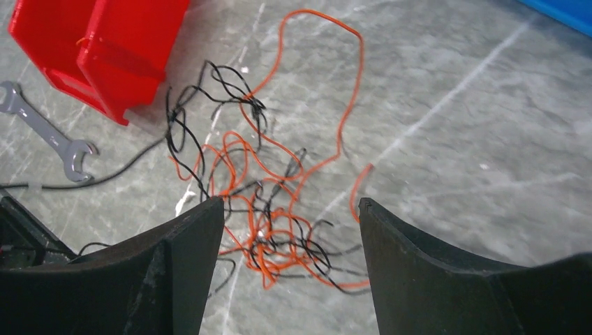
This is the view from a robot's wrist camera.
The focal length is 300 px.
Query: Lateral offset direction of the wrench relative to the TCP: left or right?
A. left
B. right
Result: A.
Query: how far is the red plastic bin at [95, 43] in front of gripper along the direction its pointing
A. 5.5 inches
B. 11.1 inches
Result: A.
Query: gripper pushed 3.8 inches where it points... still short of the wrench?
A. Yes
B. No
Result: A.
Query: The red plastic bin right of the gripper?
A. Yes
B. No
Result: B.
